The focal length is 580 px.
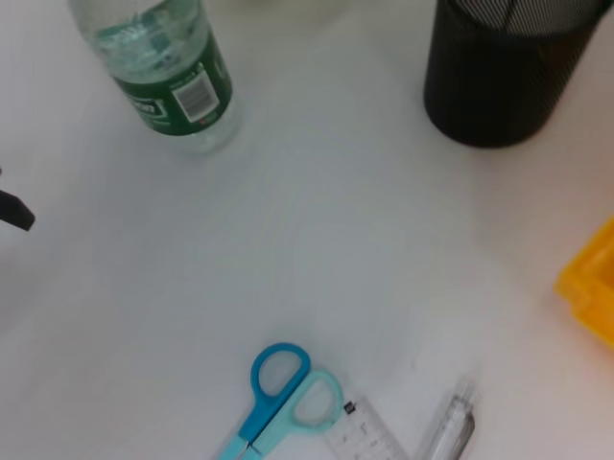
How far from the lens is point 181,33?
0.285 m

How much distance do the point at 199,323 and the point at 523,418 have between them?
0.591 feet

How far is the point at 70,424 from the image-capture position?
0.320 meters

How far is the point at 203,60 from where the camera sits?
0.307m

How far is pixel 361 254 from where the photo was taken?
0.337 metres

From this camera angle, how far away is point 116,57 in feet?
0.933

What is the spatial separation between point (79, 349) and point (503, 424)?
235mm

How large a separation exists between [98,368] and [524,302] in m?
0.239

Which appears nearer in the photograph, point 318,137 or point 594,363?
point 594,363

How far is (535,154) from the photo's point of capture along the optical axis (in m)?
0.348

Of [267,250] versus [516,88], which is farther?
[267,250]

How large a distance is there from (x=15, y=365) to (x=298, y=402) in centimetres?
16.5

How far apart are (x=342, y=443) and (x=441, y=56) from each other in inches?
8.15

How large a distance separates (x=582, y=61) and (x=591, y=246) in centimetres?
16.9

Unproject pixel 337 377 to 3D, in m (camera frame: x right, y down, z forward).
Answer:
(0.013, 0.079, 0.314)

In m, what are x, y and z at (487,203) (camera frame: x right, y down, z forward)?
(0.102, -0.016, 0.340)

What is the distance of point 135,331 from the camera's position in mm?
335

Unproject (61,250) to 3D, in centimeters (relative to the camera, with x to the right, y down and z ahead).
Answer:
(-15.4, 1.2, 35.9)

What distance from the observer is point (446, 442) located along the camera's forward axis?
293mm

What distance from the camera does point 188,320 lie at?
33.4 centimetres
